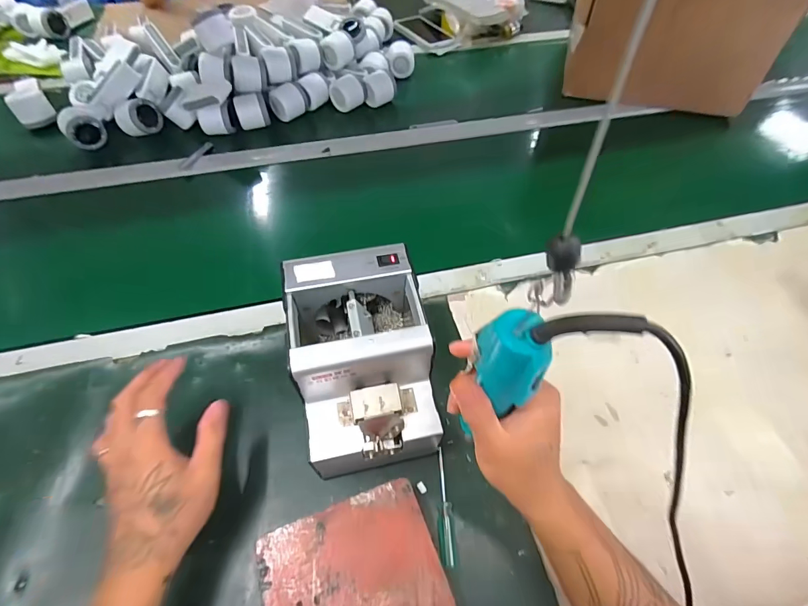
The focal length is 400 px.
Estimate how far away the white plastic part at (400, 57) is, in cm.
88.8
